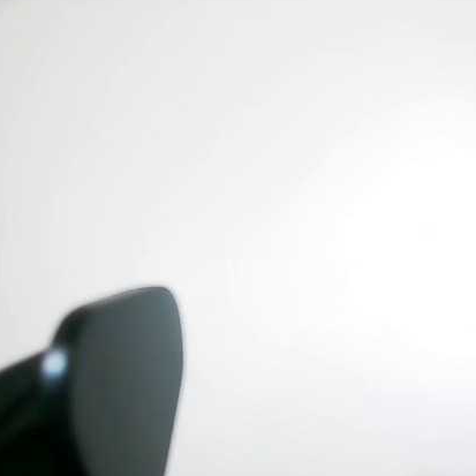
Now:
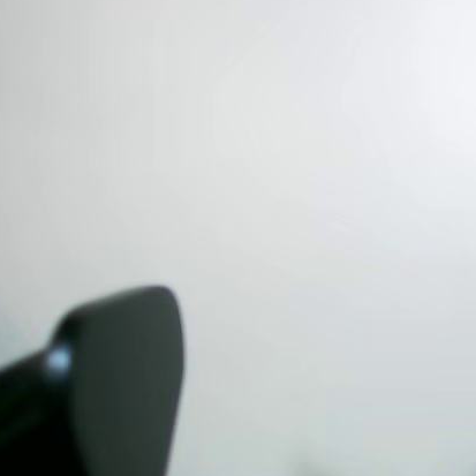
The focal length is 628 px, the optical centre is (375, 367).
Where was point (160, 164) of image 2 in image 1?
out of view
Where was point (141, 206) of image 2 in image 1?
out of view
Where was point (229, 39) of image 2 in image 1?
out of view
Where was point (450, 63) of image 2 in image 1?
out of view
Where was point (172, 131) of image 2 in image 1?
out of view
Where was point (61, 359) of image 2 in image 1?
on the gripper
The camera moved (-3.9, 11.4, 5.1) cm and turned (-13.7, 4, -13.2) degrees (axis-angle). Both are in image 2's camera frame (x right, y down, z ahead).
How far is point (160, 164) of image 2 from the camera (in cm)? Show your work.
Same point in image 1: out of view, so can't triangulate
Depth ≈ 20.9 cm
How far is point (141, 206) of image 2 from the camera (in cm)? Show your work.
Same point in image 1: out of view, so can't triangulate
Depth ≈ 21.2 cm
